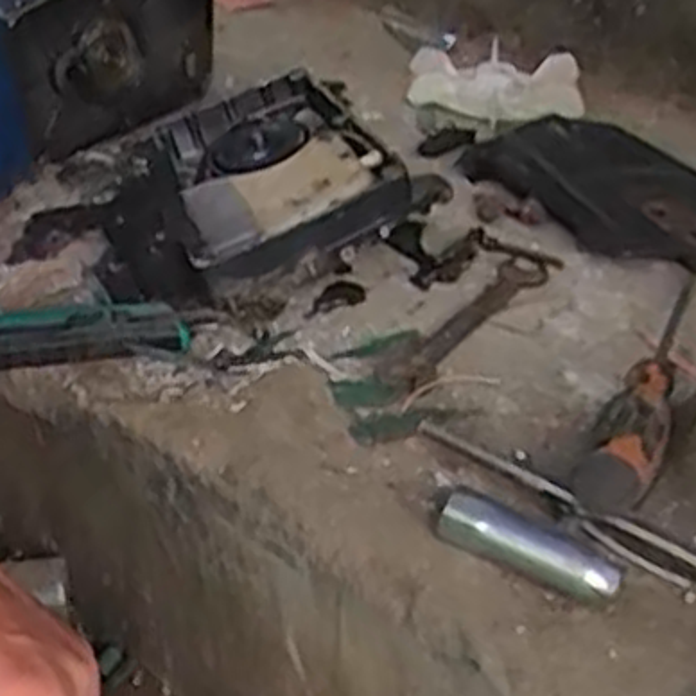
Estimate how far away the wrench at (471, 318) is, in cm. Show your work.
Edges: (393, 386), (540, 262)
True span across the view ≈ 10.2 cm
Span in pixels = √((540 − 393)² + (386 − 262)²) = 192 px
Focal length ≈ 1110 px
Distance from the camera = focal length × true span ÷ span in pixels = 1110 × 10.2 ÷ 192 = 59.0 cm
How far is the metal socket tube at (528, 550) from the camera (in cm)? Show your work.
Edges: (439, 507), (619, 588)
True span across the view ≈ 7.7 cm
Span in pixels = √((619 − 439)² + (588 − 507)²) = 197 px
Distance from the camera = focal length × true span ÷ span in pixels = 1110 × 7.7 ÷ 197 = 43.4 cm
